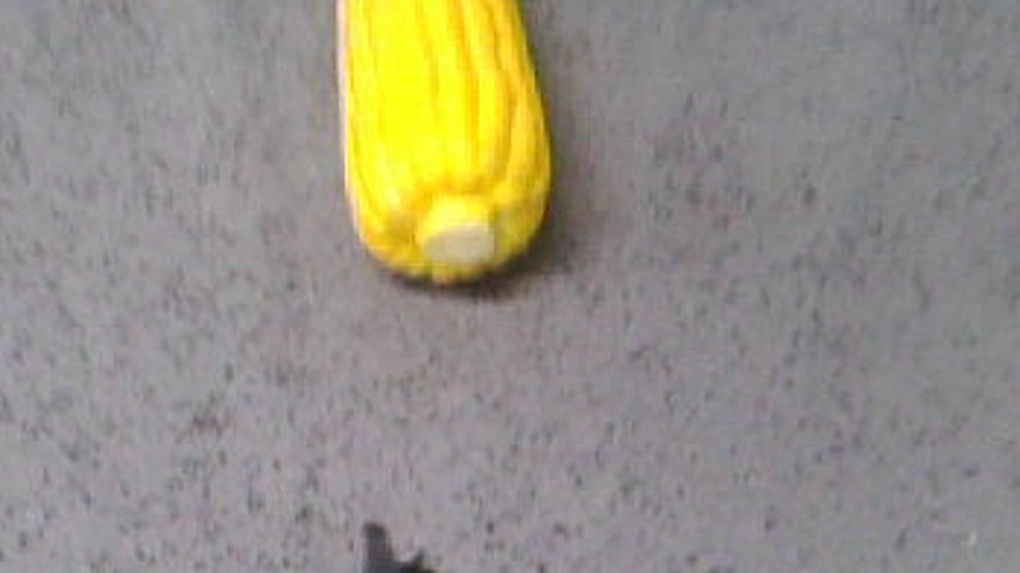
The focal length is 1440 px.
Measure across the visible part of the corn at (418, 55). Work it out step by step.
Physical span ≈ 5.0 cm
Endpoints: (339, 58), (526, 51)
Apparent span = √((526 - 339)² + (58 - 51)²) = 187 px
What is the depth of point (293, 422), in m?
0.340
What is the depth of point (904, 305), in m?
0.353
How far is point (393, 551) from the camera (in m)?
0.310
